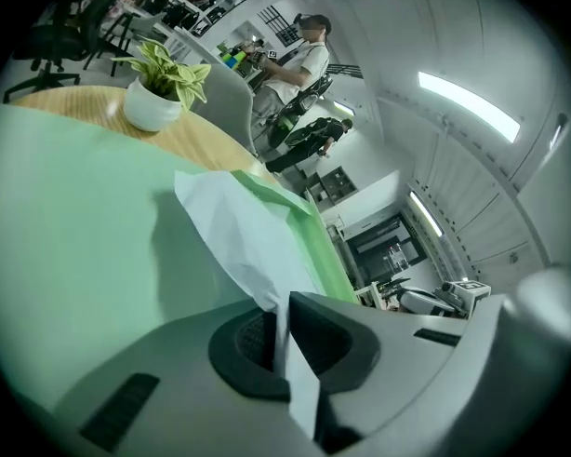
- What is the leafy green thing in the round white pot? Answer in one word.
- Plant
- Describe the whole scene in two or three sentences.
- A tilted, wide-angle view shows a gripper with dark fingertips holding a thin white sheet over a pale green surface. Beyond it, a potted plant with green leaves stands on a wooden tabletop near a grey chair. In the background, people are in a bright indoor room with long ceiling lights, and one of them wears a white top and a dark cap.
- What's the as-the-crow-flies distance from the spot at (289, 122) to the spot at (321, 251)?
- The spot at (321, 251) lies at a distance from the spot at (289, 122) of about 1.21 m.
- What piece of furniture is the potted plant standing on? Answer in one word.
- Table
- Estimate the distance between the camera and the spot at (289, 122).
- Seen from the camera, the spot at (289, 122) lies at a depth of 1.03 m.
